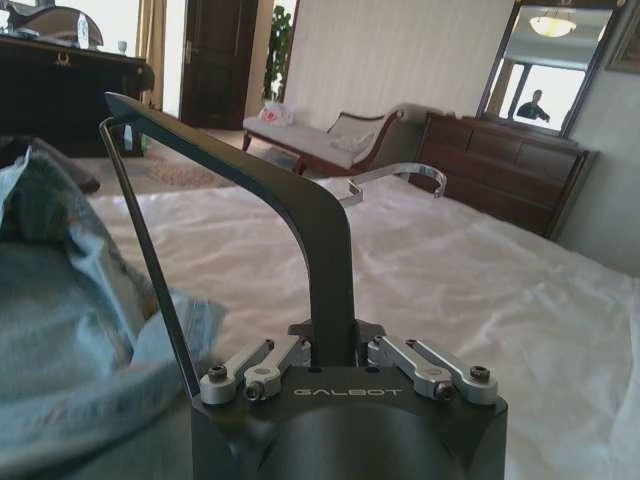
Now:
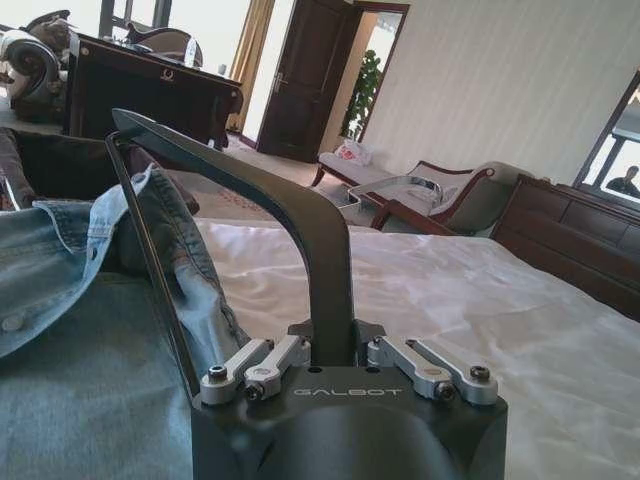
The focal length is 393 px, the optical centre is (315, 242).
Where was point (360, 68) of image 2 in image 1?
[271, 26]
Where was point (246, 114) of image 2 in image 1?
[162, 90]
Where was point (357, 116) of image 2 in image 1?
[278, 76]
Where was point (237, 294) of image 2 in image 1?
[139, 249]
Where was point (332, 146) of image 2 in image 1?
[256, 110]
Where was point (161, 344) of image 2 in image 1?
[71, 293]
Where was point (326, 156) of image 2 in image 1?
[250, 121]
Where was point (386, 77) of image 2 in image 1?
[296, 32]
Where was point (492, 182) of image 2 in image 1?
[403, 123]
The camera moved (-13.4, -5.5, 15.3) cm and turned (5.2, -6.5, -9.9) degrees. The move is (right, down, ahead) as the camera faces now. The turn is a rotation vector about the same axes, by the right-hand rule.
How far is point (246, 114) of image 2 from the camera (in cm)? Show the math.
Match in image 1: (162, 90)
Lens distortion: small
Corrected for the turn = (162, 90) rotated by (-5.2, 6.5, 9.9) degrees = (238, 115)
Disparity in x = 238 - 246 = -8 px, too small to triangulate
Estimated depth ≈ 499.2 cm
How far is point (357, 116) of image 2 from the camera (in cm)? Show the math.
Match in image 1: (278, 76)
Lens distortion: small
Corrected for the turn = (278, 76) rotated by (-5.2, 6.5, 9.9) degrees = (348, 117)
Disparity in x = 348 - 357 = -9 px, too small to triangulate
Estimated depth ≈ 570.4 cm
